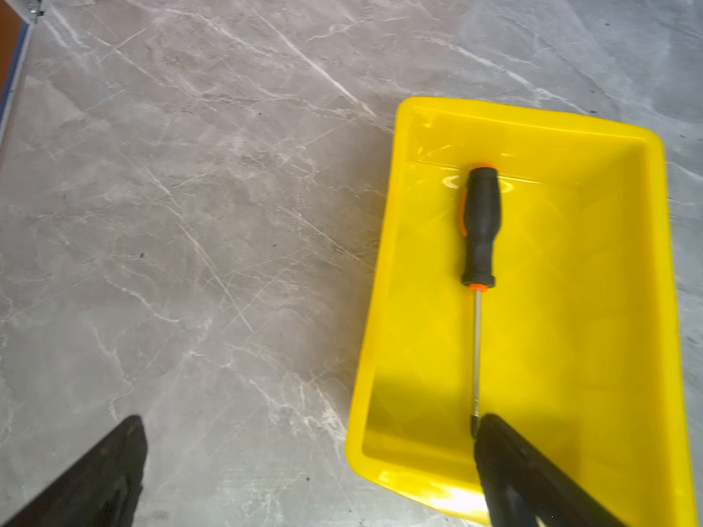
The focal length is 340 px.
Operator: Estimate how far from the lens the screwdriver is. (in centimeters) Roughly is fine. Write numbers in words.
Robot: twenty-seven centimetres
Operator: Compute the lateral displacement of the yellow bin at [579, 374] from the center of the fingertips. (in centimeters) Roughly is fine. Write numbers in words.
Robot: twenty centimetres to the right
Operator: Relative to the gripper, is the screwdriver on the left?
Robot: no
